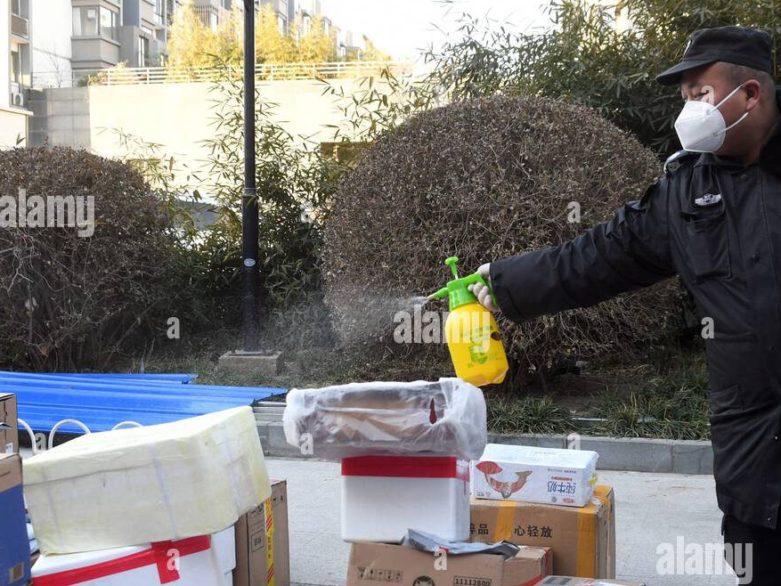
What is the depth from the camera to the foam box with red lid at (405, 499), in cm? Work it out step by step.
Edge pixels: (341, 499), (469, 499)
Physical span parallel to the image plane ≈ 39.1 cm
Apparent span = 469 - 341 = 128 px
Focal length ≈ 1030 px
Depth = focal length * physical span / apparent span = 1030 * 39.1 / 128 = 314.6 cm
